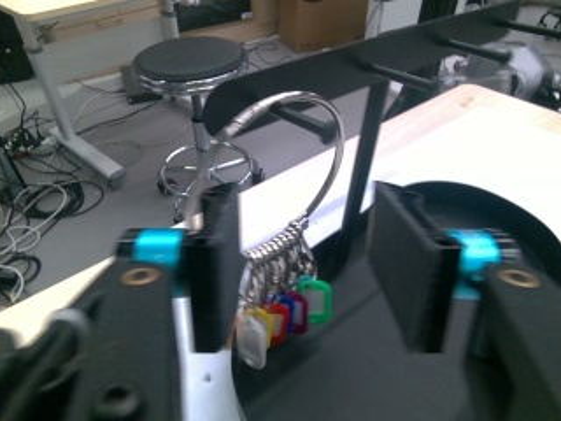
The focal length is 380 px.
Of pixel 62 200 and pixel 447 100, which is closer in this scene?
pixel 447 100

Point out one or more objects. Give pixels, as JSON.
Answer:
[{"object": "metal key ring", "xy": [321, 139]}]

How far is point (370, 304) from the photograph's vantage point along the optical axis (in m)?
0.298

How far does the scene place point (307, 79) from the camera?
169 mm

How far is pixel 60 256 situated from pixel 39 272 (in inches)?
2.83

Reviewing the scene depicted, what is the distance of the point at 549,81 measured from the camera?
5.669 ft

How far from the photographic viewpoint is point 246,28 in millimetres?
2507

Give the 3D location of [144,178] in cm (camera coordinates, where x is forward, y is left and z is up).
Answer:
(146.0, 52.8, 12.6)

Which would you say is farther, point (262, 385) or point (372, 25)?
point (372, 25)

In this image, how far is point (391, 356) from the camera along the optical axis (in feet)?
0.873

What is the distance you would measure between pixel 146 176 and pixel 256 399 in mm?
1351

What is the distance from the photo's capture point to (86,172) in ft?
4.840

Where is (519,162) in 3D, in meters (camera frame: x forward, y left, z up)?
(0.450, -0.281, 0.057)

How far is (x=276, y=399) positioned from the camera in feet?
0.792

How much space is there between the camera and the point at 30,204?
1.317m

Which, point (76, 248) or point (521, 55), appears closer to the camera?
point (76, 248)

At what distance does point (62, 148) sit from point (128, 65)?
76.9 cm

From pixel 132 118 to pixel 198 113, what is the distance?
2.737ft
